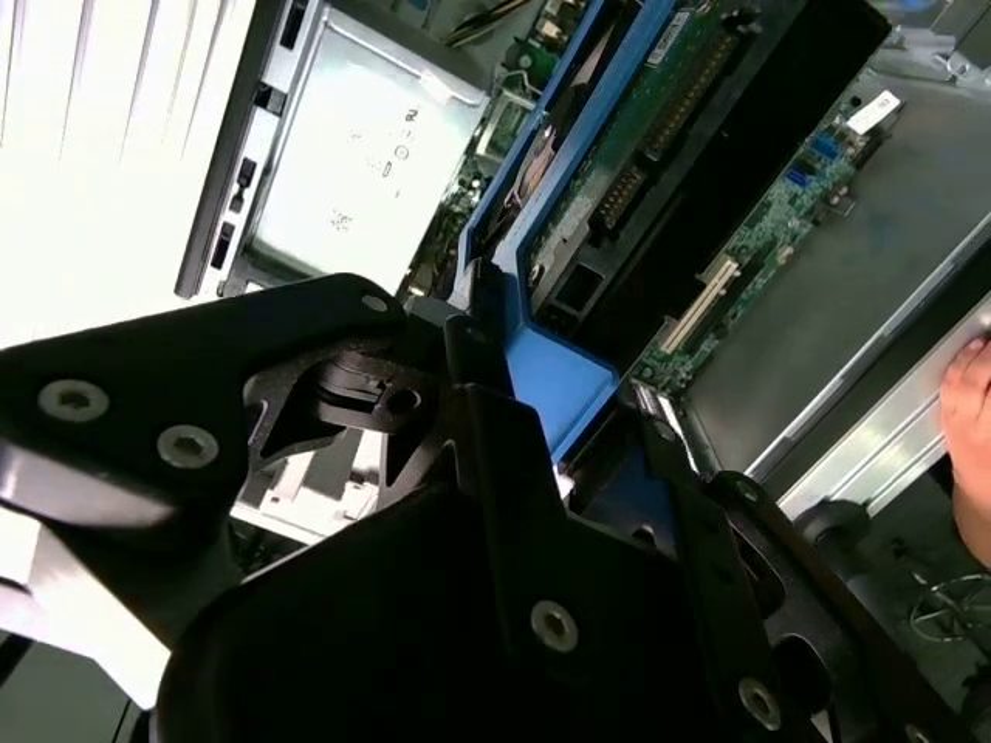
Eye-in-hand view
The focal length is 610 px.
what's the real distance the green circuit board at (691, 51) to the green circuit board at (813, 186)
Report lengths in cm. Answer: 37.1
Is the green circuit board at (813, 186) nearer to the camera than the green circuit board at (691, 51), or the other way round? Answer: green circuit board at (691, 51)
